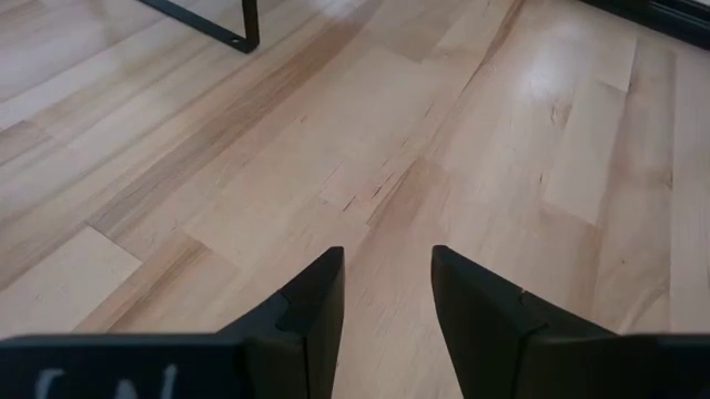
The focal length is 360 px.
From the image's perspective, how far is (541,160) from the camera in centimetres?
28.1

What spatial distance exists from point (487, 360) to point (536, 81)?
340 mm

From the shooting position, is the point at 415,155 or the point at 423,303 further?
the point at 415,155

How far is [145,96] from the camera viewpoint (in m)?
0.259

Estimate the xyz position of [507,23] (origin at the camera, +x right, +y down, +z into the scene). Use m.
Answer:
(0.166, -0.199, 0.395)

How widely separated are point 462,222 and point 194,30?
0.276 metres

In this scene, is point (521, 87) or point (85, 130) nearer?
point (85, 130)

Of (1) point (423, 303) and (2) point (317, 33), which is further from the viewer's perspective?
(2) point (317, 33)

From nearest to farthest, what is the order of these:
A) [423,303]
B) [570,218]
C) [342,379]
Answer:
[342,379]
[423,303]
[570,218]

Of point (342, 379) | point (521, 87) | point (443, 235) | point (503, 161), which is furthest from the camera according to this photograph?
point (521, 87)

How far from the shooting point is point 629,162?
29.5cm

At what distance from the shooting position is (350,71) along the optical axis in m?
0.308

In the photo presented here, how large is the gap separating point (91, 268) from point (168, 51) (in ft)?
0.620

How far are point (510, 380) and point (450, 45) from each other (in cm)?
35.1

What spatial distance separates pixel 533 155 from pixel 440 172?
83mm

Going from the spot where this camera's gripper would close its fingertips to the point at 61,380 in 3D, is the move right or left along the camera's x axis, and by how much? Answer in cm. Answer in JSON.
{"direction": "left", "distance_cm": 3.9}

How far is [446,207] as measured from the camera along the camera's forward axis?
24.2 centimetres

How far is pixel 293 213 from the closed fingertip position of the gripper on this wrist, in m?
0.125

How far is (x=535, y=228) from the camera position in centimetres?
24.3

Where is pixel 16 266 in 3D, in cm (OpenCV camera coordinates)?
(-17.5, 3.2, 18.2)

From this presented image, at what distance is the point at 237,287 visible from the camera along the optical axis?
0.631 feet

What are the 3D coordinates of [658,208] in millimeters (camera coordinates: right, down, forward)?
(229, 4, 270)

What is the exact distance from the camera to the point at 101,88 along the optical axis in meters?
0.257

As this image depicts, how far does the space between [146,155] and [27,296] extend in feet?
0.323

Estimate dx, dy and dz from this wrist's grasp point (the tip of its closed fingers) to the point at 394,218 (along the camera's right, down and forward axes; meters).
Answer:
(0.013, -0.009, 0.121)

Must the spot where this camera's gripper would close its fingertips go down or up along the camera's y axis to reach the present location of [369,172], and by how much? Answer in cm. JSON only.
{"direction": "up", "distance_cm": 4.0}

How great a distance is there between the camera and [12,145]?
0.220 m
